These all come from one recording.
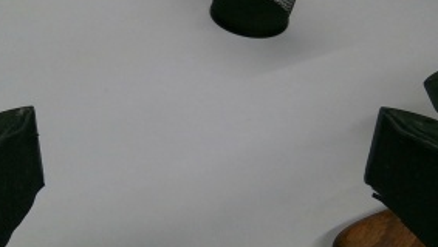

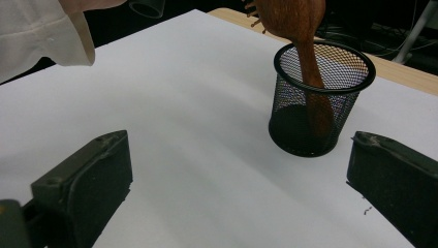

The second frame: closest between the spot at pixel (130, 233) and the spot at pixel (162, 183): spot at pixel (130, 233)
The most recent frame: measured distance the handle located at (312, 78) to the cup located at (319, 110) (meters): 0.040
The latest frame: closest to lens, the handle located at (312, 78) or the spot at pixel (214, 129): handle located at (312, 78)
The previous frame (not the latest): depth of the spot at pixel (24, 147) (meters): 0.078
